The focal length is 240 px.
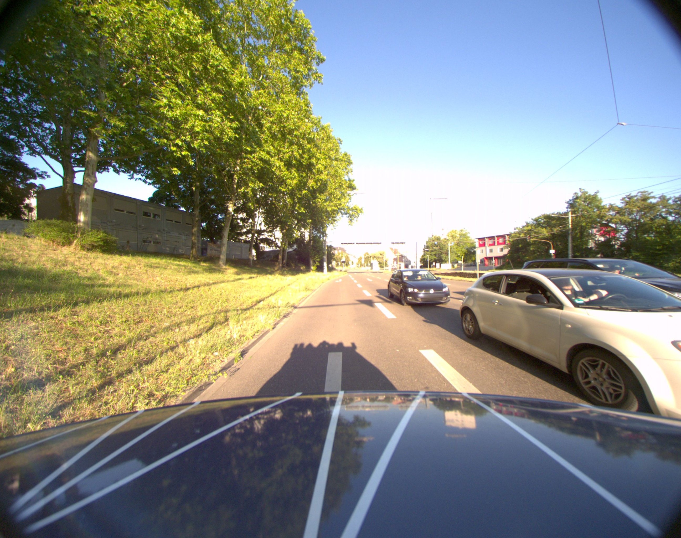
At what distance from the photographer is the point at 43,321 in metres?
4.72

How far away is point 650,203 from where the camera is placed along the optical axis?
33418mm

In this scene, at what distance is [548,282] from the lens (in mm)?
3582

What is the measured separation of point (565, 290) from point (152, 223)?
33699mm

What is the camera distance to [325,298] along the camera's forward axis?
1361 cm

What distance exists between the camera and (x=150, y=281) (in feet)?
33.2

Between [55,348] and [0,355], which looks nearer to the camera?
[0,355]

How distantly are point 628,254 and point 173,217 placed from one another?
66572mm

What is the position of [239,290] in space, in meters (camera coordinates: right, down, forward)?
(-5.52, 1.04, 12.90)

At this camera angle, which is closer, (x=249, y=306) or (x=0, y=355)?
(x=0, y=355)

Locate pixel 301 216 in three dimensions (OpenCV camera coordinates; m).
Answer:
(-4.19, -5.66, 24.73)

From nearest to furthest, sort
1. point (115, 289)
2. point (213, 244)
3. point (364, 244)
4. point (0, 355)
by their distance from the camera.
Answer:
point (0, 355) → point (115, 289) → point (213, 244) → point (364, 244)

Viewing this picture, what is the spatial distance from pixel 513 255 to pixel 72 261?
70757 millimetres

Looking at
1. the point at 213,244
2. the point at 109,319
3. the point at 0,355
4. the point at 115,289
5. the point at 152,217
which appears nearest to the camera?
the point at 0,355

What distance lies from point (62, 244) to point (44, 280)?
4.68 meters

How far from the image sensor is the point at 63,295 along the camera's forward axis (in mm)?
6108

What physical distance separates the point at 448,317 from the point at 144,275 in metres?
12.7

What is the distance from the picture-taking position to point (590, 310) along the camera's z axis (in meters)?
3.71

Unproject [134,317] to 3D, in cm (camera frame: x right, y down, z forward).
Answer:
(-523, 117, 602)

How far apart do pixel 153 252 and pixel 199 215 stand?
8.87m

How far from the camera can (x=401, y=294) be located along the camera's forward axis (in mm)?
9615

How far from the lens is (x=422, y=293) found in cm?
868
